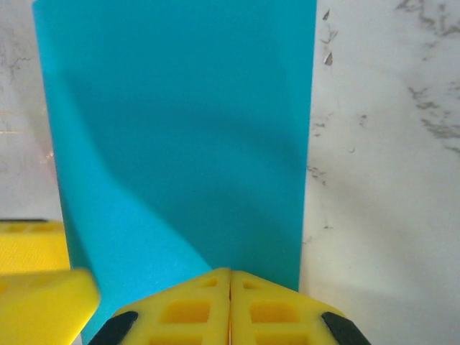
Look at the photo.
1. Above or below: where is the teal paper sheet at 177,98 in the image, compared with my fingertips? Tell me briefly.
The teal paper sheet at 177,98 appears above the fingertips in the image.
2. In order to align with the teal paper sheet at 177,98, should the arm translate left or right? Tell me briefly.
Should be left.
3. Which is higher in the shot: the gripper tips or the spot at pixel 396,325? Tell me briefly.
The gripper tips are higher in the shot.
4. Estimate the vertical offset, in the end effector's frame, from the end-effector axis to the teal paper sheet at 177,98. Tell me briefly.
Go 55 mm up.
